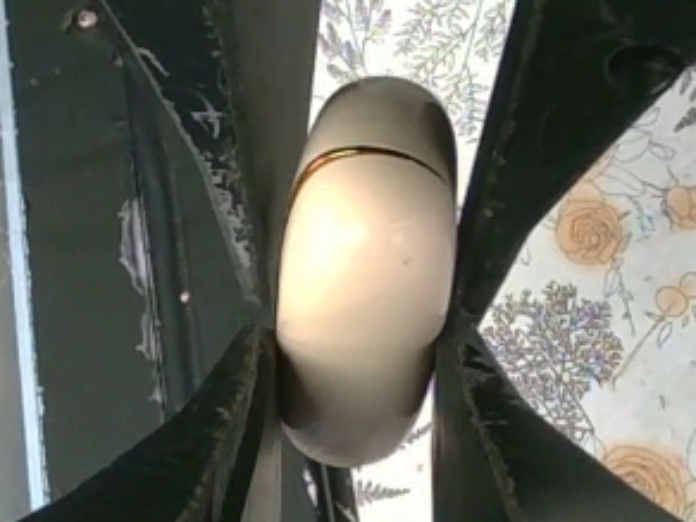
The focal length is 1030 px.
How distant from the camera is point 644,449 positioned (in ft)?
1.303

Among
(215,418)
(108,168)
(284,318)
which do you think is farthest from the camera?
(108,168)

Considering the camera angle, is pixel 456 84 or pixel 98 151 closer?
pixel 456 84

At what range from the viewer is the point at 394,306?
13.0 centimetres

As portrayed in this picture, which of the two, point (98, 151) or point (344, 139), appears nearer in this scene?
point (344, 139)

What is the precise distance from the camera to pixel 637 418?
0.400 m

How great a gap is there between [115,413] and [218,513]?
1.272 ft

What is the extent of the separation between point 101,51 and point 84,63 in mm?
10

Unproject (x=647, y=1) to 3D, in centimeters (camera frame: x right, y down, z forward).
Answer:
(2.8, -2.4, 9.5)

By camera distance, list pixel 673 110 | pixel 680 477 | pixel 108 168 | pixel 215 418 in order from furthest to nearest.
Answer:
pixel 108 168 → pixel 673 110 → pixel 680 477 → pixel 215 418

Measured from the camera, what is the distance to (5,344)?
0.476 meters

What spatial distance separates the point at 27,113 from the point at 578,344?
0.928ft

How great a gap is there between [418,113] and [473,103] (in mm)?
309

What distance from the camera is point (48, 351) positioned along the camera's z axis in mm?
469

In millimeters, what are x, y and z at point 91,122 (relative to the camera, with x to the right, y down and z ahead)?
(-121, -66, 489)

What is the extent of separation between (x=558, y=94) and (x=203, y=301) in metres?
0.354

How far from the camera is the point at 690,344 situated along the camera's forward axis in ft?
1.313

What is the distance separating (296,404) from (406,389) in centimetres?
1.5

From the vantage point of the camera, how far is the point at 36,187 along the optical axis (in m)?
0.489

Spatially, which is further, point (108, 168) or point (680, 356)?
point (108, 168)

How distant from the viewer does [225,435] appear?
10.0 cm

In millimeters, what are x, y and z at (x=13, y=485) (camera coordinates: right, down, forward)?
(-148, 99, 460)

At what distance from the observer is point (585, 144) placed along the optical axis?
123mm
